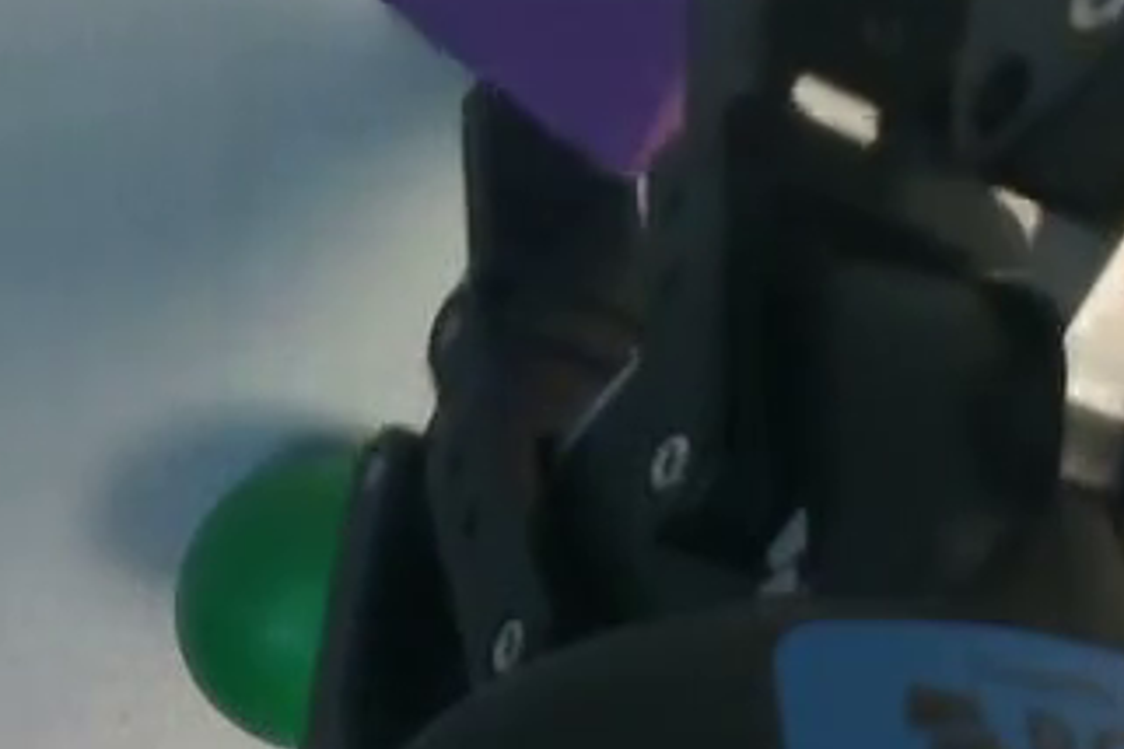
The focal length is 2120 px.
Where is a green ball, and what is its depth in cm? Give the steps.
Location: (264, 554)
Opposite edges: (228, 718), (281, 457)
Size in the image = √((281 − 228)² + (718 − 457)²) = 266 px
Physical size ≈ 3.8 cm
Distance from the camera = focal length × physical size ÷ size in the image = 2120 × 3.8 ÷ 266 = 30.3 cm
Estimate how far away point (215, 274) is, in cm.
29.7
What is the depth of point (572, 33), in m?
0.245
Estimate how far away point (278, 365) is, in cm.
30.9
